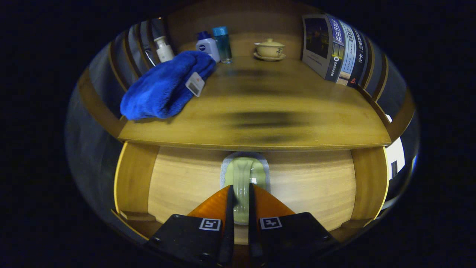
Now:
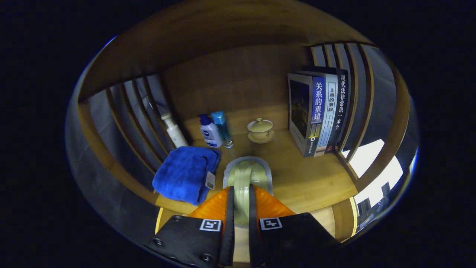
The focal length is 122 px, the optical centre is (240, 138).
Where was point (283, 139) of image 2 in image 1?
[295, 64]
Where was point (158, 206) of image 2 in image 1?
[122, 140]
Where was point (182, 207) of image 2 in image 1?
[146, 130]
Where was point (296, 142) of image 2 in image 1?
[312, 67]
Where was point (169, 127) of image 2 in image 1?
[160, 47]
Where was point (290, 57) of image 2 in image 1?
out of view
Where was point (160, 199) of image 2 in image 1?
[125, 127]
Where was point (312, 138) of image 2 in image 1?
[336, 58]
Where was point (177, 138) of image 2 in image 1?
[165, 56]
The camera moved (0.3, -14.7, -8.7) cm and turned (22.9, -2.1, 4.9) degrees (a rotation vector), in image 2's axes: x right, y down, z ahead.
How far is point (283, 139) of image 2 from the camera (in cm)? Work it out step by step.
Same point in image 1: (295, 64)
Lens distortion: too large to triangulate
Estimated depth ≈ 43.3 cm
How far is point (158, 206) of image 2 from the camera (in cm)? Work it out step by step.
Same point in image 1: (122, 140)
Lens distortion: too large to triangulate
Estimated depth ≈ 24.4 cm
